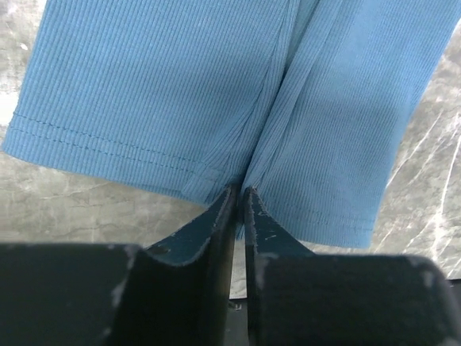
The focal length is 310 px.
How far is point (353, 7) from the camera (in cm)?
14.5
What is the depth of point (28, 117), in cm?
12.4
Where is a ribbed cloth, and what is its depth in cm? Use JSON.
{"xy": [180, 82], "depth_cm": 13.9}
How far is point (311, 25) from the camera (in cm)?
14.3
